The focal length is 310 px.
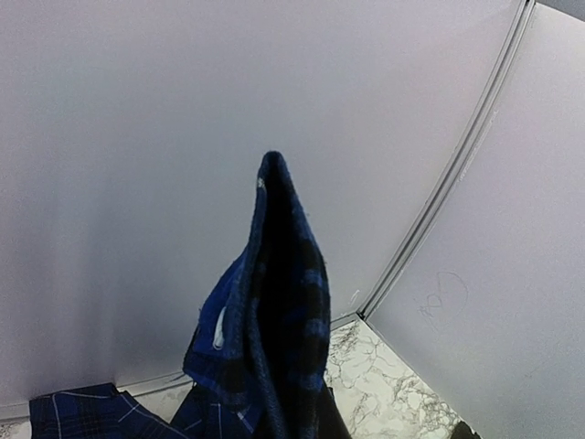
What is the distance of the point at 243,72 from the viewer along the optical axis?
26.0 centimetres

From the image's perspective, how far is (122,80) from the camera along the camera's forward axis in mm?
199

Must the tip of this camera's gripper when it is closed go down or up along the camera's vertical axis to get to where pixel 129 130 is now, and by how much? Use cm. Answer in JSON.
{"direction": "up", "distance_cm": 13.4}

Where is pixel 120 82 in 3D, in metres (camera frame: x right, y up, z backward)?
(-0.141, 0.113, -0.199)

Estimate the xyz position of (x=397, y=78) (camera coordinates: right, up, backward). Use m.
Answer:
(0.139, 0.207, -0.385)

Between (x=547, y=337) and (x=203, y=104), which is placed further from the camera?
(x=547, y=337)

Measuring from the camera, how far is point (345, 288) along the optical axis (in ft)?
2.252

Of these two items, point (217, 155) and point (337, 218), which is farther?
point (337, 218)

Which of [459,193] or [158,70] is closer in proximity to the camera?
[158,70]

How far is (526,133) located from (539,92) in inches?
4.05

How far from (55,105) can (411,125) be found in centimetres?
48.8

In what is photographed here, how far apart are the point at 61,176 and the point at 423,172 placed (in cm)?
60.7

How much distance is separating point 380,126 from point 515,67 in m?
0.443

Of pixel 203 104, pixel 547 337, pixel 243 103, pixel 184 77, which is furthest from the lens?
pixel 547 337

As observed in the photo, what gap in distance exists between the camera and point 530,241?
0.534 m

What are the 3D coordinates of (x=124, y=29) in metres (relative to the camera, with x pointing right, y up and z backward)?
(-0.131, 0.148, -0.176)

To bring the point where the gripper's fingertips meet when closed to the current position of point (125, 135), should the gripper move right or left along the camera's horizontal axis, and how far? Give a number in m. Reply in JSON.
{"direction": "left", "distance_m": 0.148}

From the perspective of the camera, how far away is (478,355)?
61.6cm

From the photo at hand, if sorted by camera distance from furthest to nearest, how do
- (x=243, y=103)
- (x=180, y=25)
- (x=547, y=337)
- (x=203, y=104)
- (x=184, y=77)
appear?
(x=547, y=337)
(x=243, y=103)
(x=203, y=104)
(x=184, y=77)
(x=180, y=25)

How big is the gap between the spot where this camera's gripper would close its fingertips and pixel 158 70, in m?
0.245

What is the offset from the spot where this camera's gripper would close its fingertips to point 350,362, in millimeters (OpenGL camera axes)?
(118, -258, -556)

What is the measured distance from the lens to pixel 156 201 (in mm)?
283

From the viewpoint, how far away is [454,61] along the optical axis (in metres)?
0.442

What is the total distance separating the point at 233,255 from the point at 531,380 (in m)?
0.708

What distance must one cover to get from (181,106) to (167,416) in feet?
1.453

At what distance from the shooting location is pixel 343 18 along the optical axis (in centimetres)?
28.1

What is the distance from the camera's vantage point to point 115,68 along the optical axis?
7.47 inches
